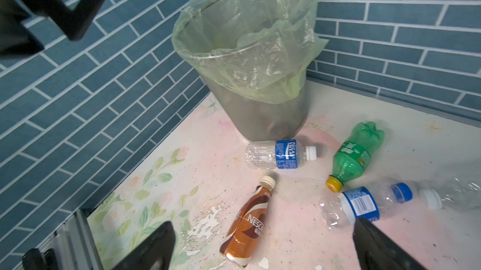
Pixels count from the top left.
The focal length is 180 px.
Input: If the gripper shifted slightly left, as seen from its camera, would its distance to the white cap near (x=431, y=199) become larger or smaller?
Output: Larger.
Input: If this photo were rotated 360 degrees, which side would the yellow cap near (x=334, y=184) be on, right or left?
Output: Right.
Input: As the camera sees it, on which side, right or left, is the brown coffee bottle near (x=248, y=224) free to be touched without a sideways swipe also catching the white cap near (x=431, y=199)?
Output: Left.
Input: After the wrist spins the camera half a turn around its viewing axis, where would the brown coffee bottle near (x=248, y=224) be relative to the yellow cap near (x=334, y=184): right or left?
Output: Right.
